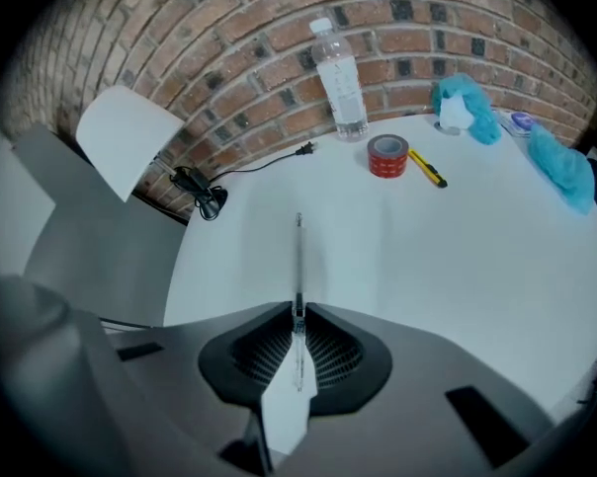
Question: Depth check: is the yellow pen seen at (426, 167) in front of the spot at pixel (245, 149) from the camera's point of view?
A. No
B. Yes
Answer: B.

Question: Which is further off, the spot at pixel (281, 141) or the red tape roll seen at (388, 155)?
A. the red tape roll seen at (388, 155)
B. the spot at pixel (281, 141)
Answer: B.

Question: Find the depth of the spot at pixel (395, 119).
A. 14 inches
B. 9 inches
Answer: B.

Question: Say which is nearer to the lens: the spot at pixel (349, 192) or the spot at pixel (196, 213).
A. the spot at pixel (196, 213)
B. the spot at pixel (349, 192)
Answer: B.

